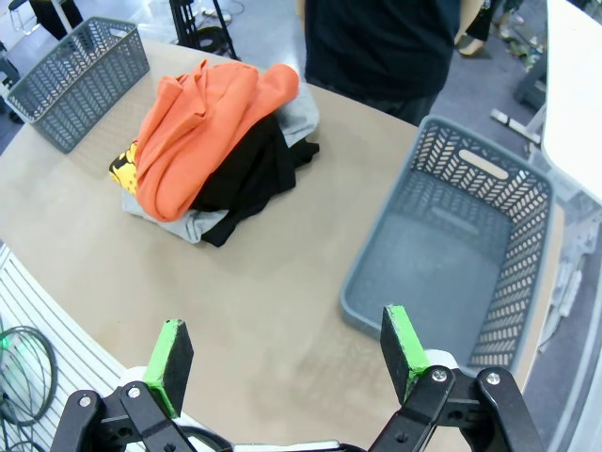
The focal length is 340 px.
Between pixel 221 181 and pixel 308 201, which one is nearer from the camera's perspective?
pixel 221 181

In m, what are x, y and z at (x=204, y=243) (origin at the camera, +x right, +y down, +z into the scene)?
(-0.146, 0.015, 0.508)

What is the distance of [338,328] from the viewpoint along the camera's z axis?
0.46 meters

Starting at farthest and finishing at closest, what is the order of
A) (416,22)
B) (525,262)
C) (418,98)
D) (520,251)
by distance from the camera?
1. (418,98)
2. (416,22)
3. (520,251)
4. (525,262)

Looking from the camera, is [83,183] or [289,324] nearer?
[289,324]

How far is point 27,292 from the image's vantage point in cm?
55.5

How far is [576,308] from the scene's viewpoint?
4.152ft

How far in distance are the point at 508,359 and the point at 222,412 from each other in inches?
14.62

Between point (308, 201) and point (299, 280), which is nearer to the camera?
point (299, 280)

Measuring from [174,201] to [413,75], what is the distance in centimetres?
55.5

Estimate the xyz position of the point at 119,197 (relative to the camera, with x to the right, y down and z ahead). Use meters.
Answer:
(-0.318, -0.064, 0.545)

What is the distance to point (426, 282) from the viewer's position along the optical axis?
47.3 centimetres

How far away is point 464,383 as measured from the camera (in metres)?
0.09

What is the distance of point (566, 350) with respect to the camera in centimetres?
119.4

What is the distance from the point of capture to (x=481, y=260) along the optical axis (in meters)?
0.48

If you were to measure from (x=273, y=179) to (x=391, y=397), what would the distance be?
35.8 cm

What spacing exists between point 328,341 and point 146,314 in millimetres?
271

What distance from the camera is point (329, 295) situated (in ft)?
1.56

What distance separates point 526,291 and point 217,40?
222.5 cm

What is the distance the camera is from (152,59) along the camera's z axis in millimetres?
690

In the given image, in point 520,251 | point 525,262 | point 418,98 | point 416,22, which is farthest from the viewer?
point 418,98

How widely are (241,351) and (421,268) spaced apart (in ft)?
0.93

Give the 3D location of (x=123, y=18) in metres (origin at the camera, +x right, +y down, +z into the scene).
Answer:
(-1.426, -1.733, 2.109)
